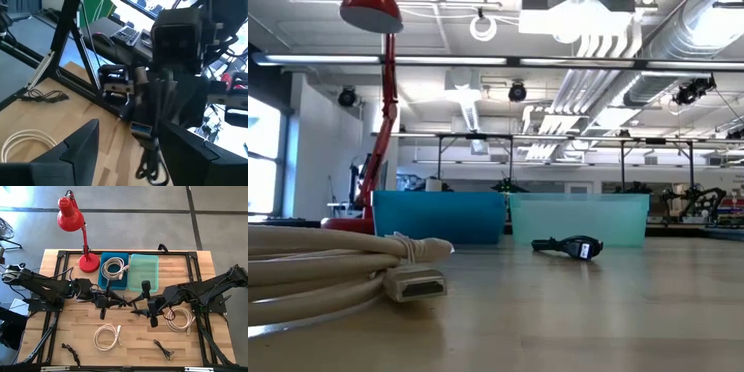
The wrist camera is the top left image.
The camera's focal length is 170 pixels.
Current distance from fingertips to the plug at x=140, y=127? 2.8 cm
